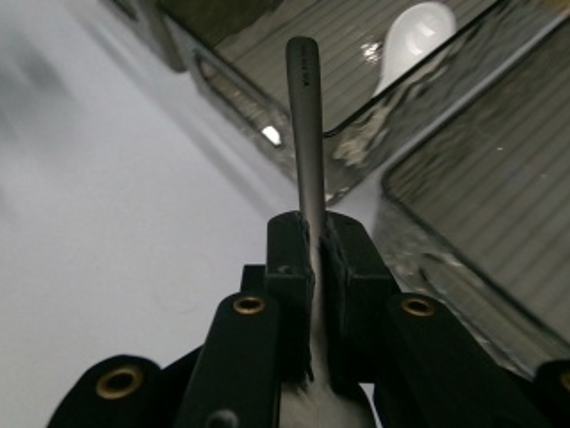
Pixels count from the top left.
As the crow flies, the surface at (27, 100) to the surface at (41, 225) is 13cm.
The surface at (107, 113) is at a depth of 30cm.
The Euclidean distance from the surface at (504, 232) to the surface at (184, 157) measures 21cm.
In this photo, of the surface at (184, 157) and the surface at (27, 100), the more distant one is the surface at (27, 100).
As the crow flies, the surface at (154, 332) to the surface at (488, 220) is 21cm.
